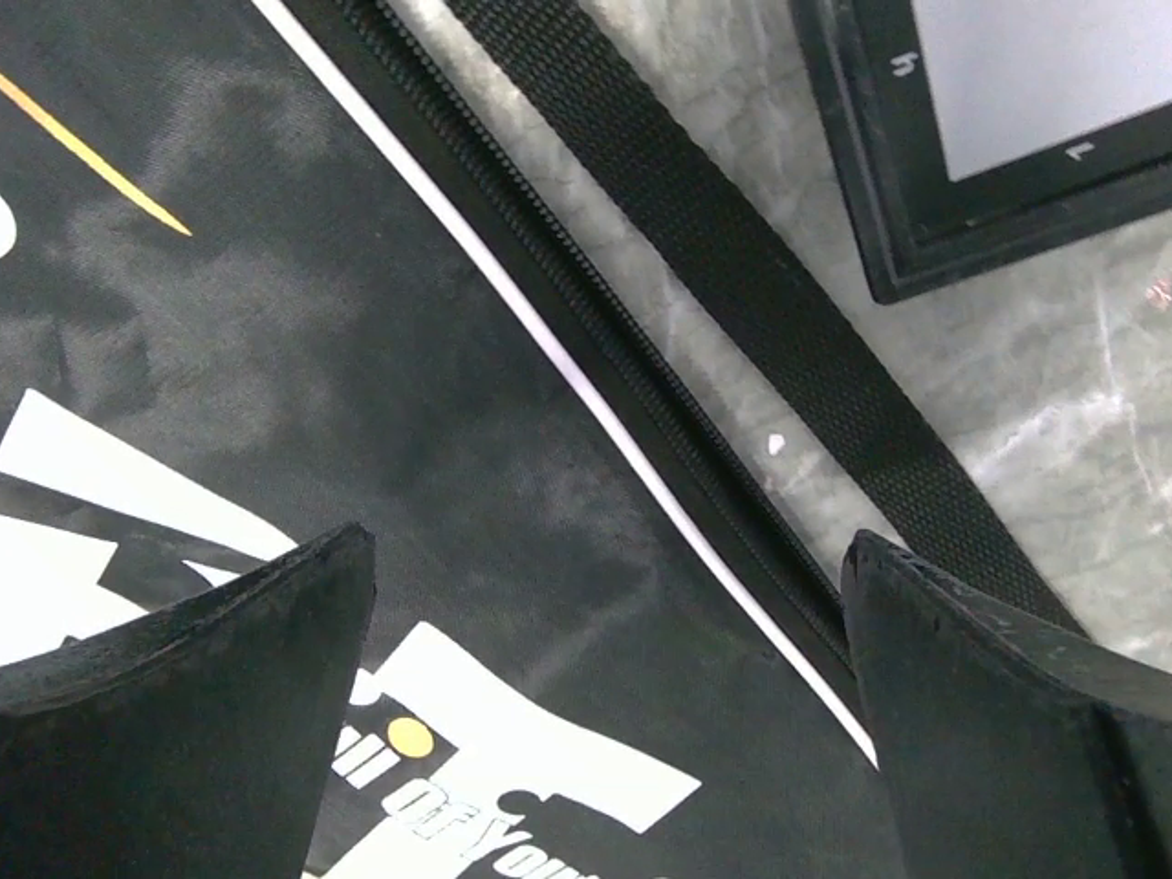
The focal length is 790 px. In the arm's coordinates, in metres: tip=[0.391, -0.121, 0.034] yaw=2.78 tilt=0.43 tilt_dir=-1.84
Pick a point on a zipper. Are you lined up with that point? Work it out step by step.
Zipper: pixel (698, 447)
Going straight down, the gripper lands at: (613, 507)
Error right in the image ≈ 0.017 m
Error up in the image ≈ 0.012 m
Image right, in the arm's axes = (cos(yaw), sin(yaw)) = (cos(2.78), sin(2.78)) = (-0.935, 0.354)
Image up, in the arm's axes = (-sin(yaw), cos(yaw)) = (-0.354, -0.935)
Move = error right × image right + error up × image up = 0.017 × (-0.935, 0.354) + 0.012 × (-0.354, -0.935) = (-0.020, -0.005) m
New position = tip + move = (0.391, -0.121) + (-0.020, -0.005) = (0.371, -0.126) m
Distance to move = √((-0.020)² + (-0.005)²) = 0.021 m
Lined up (within 0.02 m)? 0.021 ≥ 0.02, so no
